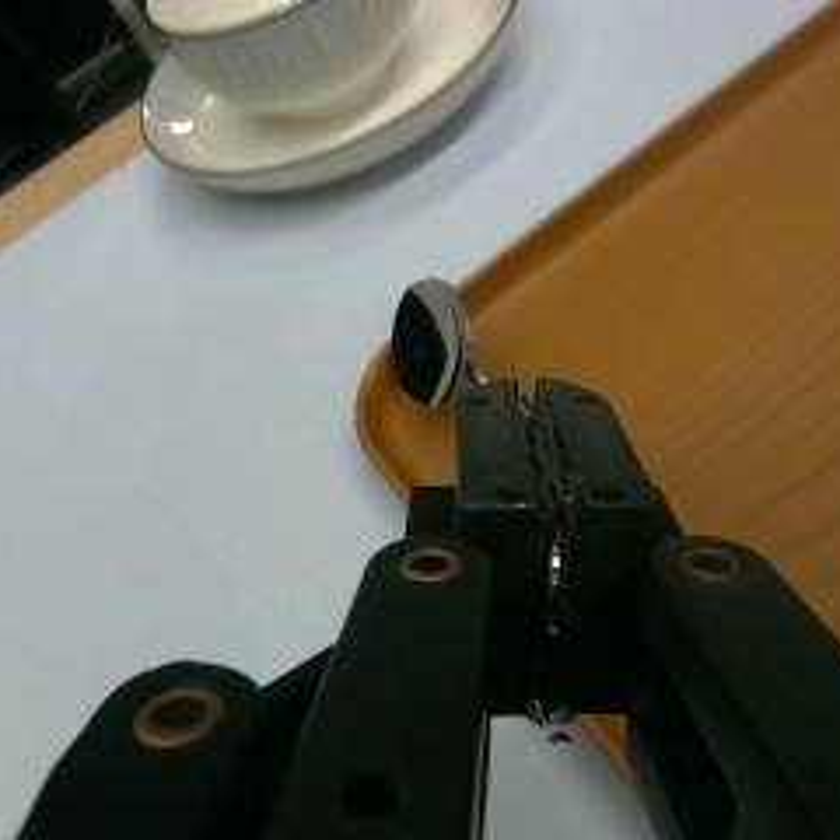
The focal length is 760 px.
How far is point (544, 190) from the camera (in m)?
0.29
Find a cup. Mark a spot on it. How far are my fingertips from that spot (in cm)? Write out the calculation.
Where the fingertips would meet: pixel (520, 471), depth ≈ 11.4 cm
Cup: pixel (288, 57), depth ≈ 28.6 cm
Ahead = object depth − fingertip depth = 28.6 − 11.4 = 17.2 cm
Right of the fingertips ≈ -7.3 cm
Down from the fingertips ≈ -14.5 cm
Total distance = √(ahead² + right² + down²) = √(17.2² + (-7.3)² + (-14.5)²) = 23.7 cm
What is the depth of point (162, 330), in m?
0.31
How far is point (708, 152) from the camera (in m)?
0.27
